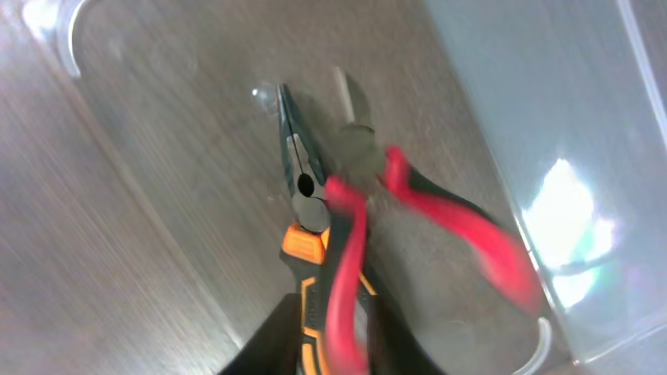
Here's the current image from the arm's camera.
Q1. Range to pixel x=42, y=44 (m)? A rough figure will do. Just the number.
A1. 0.16

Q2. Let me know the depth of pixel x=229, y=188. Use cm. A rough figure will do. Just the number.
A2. 17

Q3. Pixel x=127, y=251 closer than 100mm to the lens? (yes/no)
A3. no

